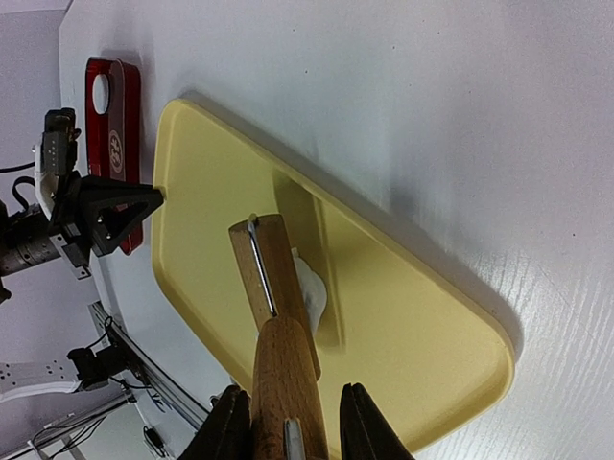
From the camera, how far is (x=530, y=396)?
0.126m

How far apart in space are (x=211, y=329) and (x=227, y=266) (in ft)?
0.307

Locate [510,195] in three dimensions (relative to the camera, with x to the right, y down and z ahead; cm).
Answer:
(8.6, -1.4, 11.6)

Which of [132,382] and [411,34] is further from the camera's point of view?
[132,382]

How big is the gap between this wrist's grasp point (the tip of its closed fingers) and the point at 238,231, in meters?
0.091

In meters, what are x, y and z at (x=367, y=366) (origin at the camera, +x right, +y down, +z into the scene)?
(0.042, 0.085, 0.192)

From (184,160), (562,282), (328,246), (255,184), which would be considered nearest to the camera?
(562,282)

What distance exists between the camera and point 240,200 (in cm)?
22.6

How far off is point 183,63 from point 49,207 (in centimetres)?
17.2

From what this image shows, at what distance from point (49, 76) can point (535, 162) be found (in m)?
0.867

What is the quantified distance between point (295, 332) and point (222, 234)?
0.455ft

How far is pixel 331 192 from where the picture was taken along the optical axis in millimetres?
176

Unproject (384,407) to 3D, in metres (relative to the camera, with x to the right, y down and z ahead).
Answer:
(0.055, 0.117, 0.192)

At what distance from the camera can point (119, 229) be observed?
28.8cm

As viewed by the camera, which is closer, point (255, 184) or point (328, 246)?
point (328, 246)

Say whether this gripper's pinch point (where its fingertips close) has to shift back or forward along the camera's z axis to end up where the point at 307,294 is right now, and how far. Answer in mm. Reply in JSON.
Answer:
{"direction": "forward", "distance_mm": 89}

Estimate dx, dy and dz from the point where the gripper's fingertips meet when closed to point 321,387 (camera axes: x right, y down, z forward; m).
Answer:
(0.014, 0.066, 0.134)

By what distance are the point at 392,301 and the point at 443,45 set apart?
4.99 inches

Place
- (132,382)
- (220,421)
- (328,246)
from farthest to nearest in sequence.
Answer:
(132,382)
(328,246)
(220,421)

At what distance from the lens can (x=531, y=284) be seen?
0.118 m

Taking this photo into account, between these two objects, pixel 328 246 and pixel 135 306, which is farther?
pixel 135 306

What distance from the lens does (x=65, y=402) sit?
667 millimetres

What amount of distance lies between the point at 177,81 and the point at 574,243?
11.25 inches

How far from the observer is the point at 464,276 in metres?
0.139

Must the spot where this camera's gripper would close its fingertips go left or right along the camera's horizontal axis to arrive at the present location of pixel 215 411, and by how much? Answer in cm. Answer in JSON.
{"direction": "left", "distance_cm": 2.4}

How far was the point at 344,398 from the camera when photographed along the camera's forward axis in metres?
0.086

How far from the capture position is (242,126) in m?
0.207
